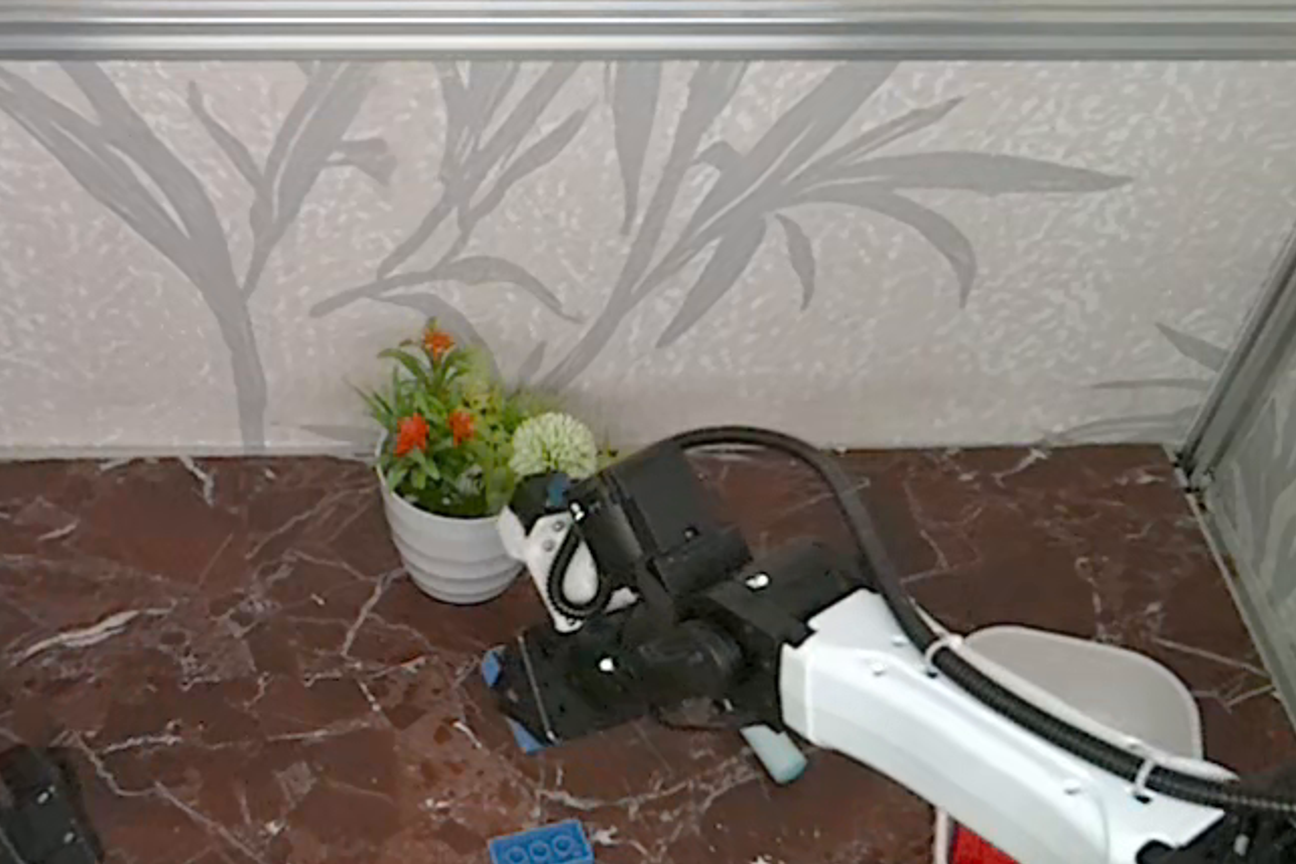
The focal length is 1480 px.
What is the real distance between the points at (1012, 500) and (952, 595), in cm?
11.5
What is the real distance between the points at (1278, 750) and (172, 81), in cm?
92.1
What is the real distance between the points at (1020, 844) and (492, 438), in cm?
54.0
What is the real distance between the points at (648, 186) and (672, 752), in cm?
41.2
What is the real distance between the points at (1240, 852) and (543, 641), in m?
0.36
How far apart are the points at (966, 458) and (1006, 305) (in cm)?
13.6
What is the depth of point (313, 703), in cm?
108.4
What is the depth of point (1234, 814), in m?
0.52
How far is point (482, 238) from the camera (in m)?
1.12
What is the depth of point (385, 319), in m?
1.16
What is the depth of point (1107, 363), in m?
1.21
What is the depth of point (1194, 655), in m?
1.11
